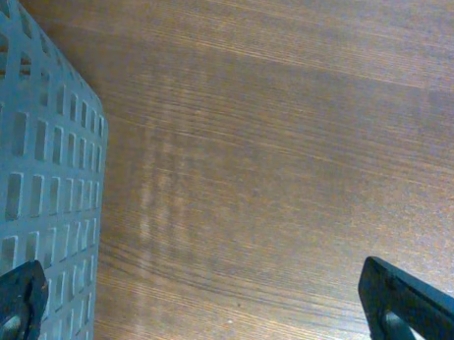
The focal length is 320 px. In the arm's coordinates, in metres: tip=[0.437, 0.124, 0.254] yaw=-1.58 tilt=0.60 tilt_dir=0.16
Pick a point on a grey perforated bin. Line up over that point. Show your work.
Grey perforated bin: pixel (0, 140)
Spot straight below the gripper: (230, 225)
Error right in the image ≈ -0.112 m
Error up in the image ≈ 0.053 m
Image right, in the arm's axes = (cos(yaw), sin(yaw)) = (cos(-1.58), sin(-1.58)) = (-0.009, -1.000)
Image up, in the arm's axes = (-sin(yaw), cos(yaw)) = (1.000, -0.009)
Move = error right * image right + error up * image up = -0.112 * (-0.009, -1.000) + 0.053 * (1.000, -0.009) = (0.054, 0.112) m
Goal = tip + move = (0.437, 0.124) + (0.054, 0.112) = (0.491, 0.236) m
Distance to move = sqrt(0.054^2 + 0.112^2) = 0.124 m
Lined up before the move (within 0.02 m)? 0.124 >= 0.02, so no
